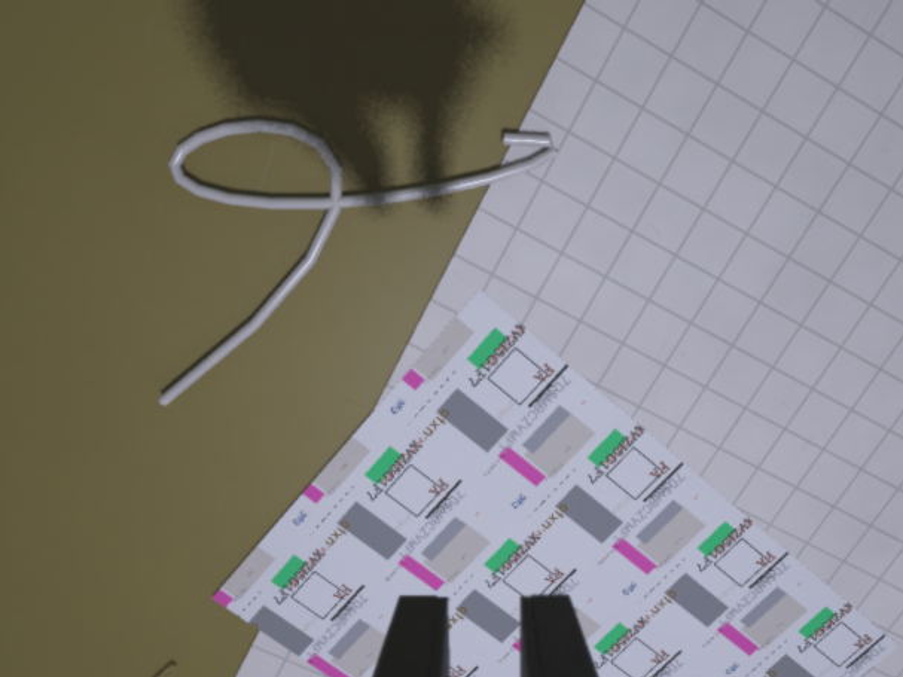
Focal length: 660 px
how far left or right do the fingers have to go to be in line with the sheet of paper located at [545, 512]
[A] 1.2in right
[B] 1.2in left
Answer: [A] 1.2in right
Operator question: how far should I jog the arm left/right and up/down to center on the surface at [467, 70]?
[A] 0.2in left, then 5.3in down
[B] 0.2in left, then 5.3in up
Answer: [B] 0.2in left, then 5.3in up
What offset, measured in the gripper's frame, separates the fingertips from the surface at [827, 671]?
[A] 7.4in right, then 6.5in up, then 8.2in forward
[B] 7.4in right, then 6.5in down, then 8.2in forward
[C] 7.4in left, then 6.5in up, then 8.2in forward
[D] 7.4in left, then 6.5in down, then 8.2in forward
Answer: [B] 7.4in right, then 6.5in down, then 8.2in forward
Give me the side offset to the surface at [92, 585], measured from the fingertips.
[A] 7.8in left
[B] 7.8in right
Answer: [A] 7.8in left
